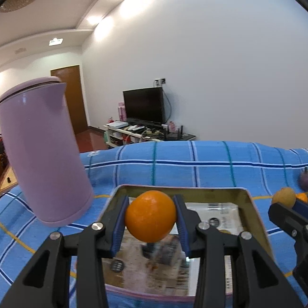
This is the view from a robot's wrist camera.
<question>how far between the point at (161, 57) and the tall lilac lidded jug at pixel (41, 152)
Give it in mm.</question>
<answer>1820 mm</answer>
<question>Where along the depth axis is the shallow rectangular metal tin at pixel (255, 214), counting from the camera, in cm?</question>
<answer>14.2 cm</answer>
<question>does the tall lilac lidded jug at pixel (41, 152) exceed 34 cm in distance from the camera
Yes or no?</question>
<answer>no</answer>
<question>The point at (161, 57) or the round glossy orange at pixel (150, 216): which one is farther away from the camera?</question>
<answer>the point at (161, 57)</answer>
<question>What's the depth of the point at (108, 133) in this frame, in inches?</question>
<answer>94.5 in</answer>
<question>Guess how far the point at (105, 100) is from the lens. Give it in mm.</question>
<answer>2849 mm</answer>
